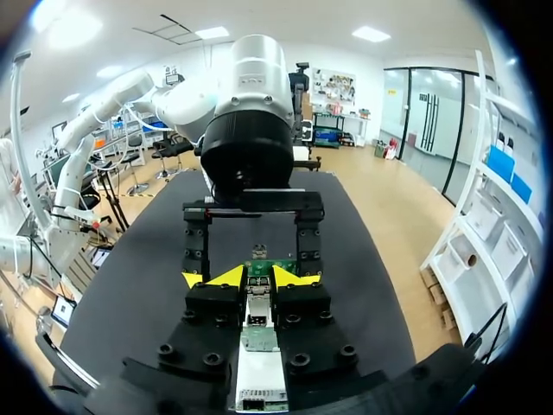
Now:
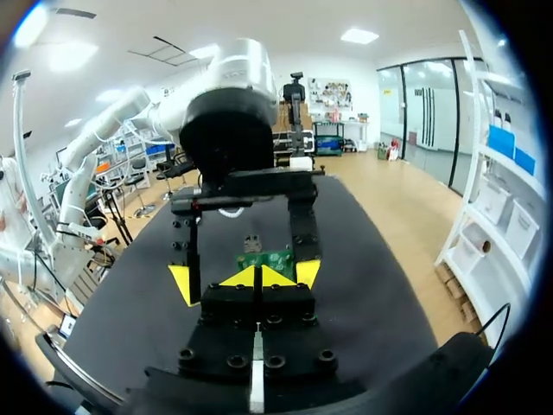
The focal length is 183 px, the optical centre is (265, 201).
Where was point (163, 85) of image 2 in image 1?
[165, 63]
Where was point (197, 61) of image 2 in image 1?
[201, 41]
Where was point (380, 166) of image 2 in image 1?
[376, 164]
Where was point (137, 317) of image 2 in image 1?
[138, 309]
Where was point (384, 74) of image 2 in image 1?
[390, 74]
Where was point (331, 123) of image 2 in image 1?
[331, 115]
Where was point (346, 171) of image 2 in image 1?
[342, 165]
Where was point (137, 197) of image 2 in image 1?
[131, 175]
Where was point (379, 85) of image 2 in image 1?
[385, 84]
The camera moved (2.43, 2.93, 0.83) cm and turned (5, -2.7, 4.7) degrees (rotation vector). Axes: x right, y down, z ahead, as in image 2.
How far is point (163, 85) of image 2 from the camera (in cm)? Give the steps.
Match in image 1: (165, 63)
Lens distortion: too large to triangulate
Estimated depth ≈ 343.1 cm
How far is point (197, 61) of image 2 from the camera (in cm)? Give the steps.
Match in image 1: (201, 41)
Lens distortion: too large to triangulate
Estimated depth ≈ 315.4 cm
